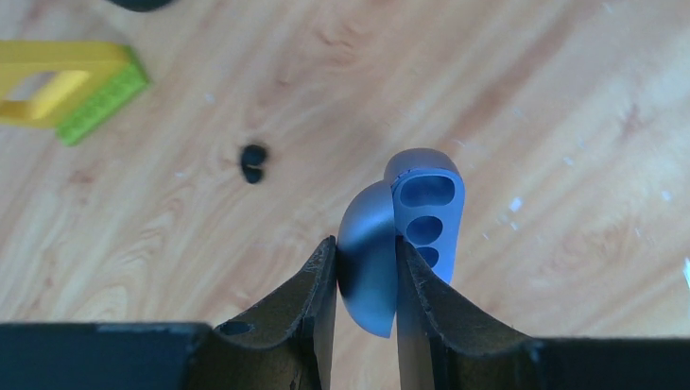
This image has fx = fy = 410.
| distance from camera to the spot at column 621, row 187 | 21.9 centimeters. |
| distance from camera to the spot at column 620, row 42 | 20.8 centimeters. |
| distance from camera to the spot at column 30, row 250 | 39.0 centimeters. |
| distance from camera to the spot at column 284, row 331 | 7.2 centimeters. |
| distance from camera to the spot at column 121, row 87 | 31.1 centimeters. |
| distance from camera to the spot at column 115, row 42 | 31.6 centimeters. |
